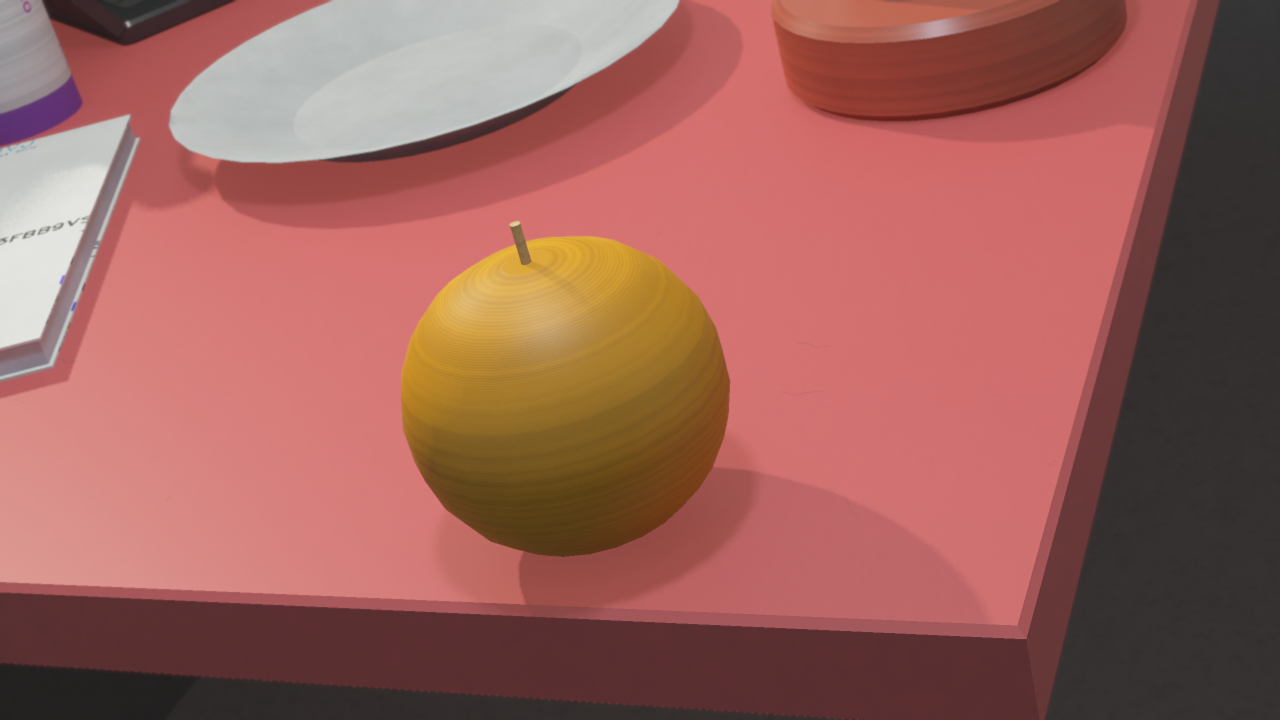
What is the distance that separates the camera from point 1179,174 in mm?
1864

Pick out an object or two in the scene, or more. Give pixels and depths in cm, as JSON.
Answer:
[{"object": "plate", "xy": [401, 75], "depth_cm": 78.3}]

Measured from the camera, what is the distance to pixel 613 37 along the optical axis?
29.29 inches

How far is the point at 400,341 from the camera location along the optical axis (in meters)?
0.571

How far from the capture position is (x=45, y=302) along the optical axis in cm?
63.5

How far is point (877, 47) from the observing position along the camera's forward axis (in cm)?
61.2

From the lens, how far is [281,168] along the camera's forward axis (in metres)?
0.731

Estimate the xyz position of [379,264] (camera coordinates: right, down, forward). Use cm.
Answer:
(-9.0, -3.3, 62.6)

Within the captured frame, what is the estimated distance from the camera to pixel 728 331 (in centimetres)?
52.7

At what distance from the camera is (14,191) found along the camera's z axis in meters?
0.745

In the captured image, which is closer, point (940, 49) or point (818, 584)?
point (818, 584)

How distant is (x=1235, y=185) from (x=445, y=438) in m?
1.553

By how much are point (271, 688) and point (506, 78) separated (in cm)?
84.8

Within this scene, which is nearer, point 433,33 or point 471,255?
point 471,255

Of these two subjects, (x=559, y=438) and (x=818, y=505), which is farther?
(x=818, y=505)

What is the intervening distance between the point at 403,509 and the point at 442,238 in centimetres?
17.0

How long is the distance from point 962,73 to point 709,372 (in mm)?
230

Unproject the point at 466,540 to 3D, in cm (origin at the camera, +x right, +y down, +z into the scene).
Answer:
(-4.4, 4.6, 46.4)
